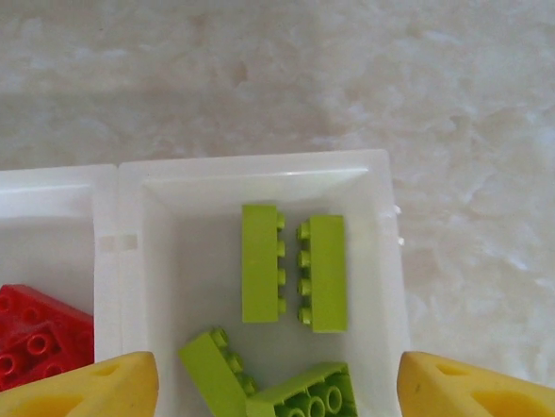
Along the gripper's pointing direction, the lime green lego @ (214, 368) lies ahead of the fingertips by 0.072 meters.
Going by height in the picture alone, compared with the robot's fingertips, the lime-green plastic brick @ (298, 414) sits lower.
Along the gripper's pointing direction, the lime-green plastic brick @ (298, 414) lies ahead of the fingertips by 0.053 meters.
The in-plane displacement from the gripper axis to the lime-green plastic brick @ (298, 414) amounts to 0.010 meters right and 0.085 meters down.
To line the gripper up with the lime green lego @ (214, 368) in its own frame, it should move 0.032 meters left and 0.075 meters down.
